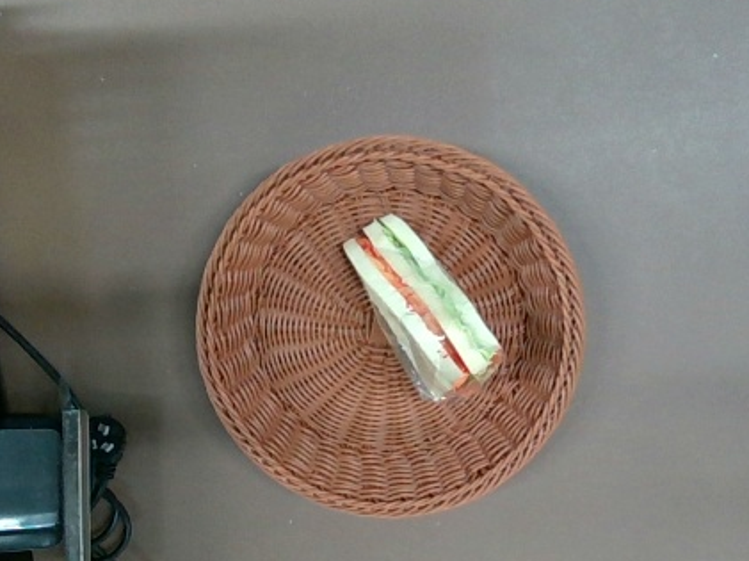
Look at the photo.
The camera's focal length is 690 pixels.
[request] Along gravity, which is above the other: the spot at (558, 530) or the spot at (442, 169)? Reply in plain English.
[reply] Of the spot at (558, 530) and the spot at (442, 169), the spot at (442, 169) is higher.
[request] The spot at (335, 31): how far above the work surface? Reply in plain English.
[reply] Measured up from the work surface, the spot at (335, 31) is at 0.0 cm.
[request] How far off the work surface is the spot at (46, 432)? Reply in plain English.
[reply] The spot at (46, 432) is 6.2 cm above the work surface.
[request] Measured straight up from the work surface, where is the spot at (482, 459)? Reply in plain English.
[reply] Relative to the work surface, the height of the spot at (482, 459) is 3.7 cm.
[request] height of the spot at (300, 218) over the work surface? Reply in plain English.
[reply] Relative to the work surface, the height of the spot at (300, 218) is 2.0 cm.
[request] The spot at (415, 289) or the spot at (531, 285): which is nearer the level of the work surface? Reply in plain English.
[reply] Of the spot at (415, 289) and the spot at (531, 285), the spot at (531, 285) is lower.
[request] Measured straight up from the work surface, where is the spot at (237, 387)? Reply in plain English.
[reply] Measured up from the work surface, the spot at (237, 387) is at 3.9 cm.
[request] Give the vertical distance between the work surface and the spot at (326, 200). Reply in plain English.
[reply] Measured up from the work surface, the spot at (326, 200) is at 2.3 cm.
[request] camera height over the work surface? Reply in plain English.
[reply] The camera is 56.6 cm above the work surface.
